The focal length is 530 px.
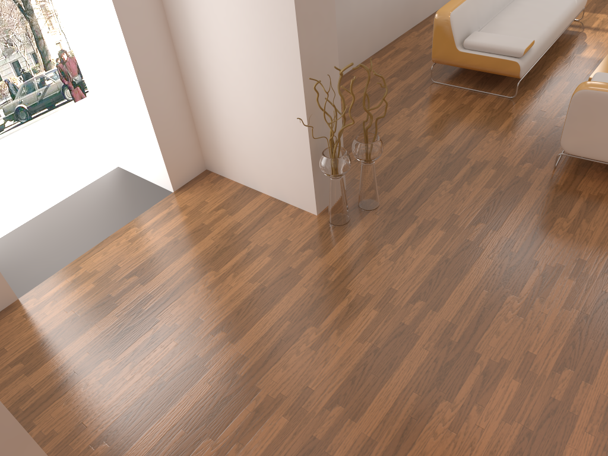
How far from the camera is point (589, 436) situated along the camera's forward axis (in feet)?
7.58

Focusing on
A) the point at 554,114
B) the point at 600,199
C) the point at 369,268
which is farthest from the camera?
the point at 554,114

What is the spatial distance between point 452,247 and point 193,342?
167 centimetres

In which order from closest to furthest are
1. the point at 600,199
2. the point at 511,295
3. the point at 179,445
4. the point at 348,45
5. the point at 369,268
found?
the point at 179,445, the point at 511,295, the point at 369,268, the point at 600,199, the point at 348,45

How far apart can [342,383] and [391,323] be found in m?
0.46

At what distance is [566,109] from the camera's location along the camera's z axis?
14.4 ft

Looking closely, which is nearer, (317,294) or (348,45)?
(317,294)

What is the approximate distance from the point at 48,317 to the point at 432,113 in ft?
11.0

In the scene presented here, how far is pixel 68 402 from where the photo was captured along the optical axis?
270cm

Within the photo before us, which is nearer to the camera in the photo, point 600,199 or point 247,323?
point 247,323

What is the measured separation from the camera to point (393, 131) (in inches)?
173

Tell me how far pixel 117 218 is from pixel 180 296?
173 cm

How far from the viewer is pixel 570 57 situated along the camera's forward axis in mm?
5099

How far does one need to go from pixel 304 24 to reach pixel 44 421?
246 centimetres

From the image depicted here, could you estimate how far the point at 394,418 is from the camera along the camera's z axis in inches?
97.1

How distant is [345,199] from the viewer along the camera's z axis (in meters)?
3.45

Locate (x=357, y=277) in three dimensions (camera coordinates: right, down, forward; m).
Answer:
(0.32, 0.30, 3.17)

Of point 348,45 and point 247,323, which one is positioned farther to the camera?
point 348,45

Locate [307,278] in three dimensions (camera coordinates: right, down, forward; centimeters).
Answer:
(2, 31, 321)

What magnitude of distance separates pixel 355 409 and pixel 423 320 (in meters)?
0.65

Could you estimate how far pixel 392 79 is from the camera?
16.8ft

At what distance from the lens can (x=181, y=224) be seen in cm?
373

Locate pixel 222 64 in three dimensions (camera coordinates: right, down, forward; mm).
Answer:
(-523, -1048, 3373)
